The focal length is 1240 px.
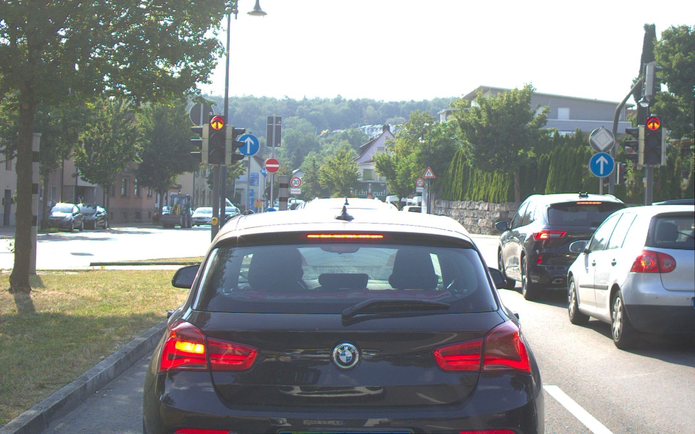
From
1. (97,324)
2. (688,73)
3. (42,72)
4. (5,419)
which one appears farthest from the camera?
(688,73)

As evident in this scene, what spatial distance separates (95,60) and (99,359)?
614cm

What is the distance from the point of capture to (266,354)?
16.2 feet

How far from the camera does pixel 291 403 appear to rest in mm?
4883

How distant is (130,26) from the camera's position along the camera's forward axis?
16878 mm

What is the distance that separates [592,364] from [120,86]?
7.39 metres

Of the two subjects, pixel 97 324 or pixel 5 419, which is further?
pixel 97 324

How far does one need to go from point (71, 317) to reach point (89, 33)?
422 centimetres

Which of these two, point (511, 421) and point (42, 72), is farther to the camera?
point (42, 72)

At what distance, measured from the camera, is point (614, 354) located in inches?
483

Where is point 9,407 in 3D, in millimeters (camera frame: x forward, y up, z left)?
(8134, -1269, 2204)

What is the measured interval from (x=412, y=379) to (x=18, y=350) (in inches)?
278

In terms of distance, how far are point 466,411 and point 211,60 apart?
1248cm

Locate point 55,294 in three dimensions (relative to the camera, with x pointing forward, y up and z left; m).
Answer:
(17.65, -1.16, 4.13)

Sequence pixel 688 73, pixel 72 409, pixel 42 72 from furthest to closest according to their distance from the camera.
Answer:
pixel 688 73 > pixel 42 72 > pixel 72 409

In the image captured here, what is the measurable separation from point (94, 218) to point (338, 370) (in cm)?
6532

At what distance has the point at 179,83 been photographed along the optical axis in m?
17.0

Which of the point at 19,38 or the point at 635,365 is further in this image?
the point at 19,38

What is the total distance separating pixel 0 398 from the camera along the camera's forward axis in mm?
8410

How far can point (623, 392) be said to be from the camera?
32.3 feet

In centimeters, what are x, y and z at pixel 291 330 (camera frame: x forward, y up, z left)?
(494, -46, 21)

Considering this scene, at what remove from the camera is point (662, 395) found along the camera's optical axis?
971cm

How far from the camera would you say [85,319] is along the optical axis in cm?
1417
